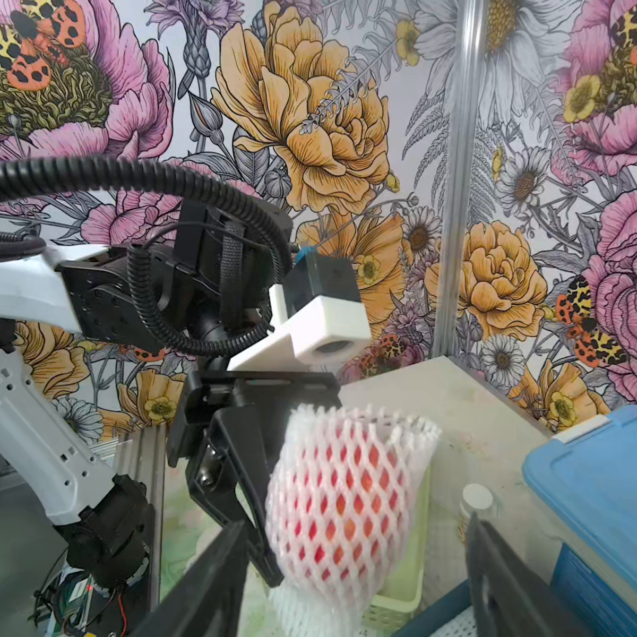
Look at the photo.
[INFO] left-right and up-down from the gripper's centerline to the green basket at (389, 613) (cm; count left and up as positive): [-3.4, -34.6]
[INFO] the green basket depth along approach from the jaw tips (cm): 16.1
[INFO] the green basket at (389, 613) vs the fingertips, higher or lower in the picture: lower
